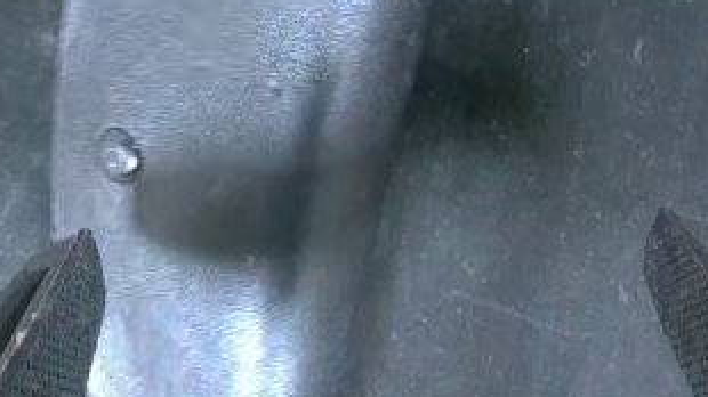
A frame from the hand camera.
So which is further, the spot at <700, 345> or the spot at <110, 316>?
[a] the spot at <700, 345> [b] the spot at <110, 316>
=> b
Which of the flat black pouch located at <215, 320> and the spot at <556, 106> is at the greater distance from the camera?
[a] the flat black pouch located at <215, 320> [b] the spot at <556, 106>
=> b
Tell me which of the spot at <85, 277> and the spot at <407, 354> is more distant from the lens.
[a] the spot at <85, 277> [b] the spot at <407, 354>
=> b
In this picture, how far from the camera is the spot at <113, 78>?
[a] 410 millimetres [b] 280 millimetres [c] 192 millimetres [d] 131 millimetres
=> d
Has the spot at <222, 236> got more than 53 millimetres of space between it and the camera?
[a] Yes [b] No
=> a
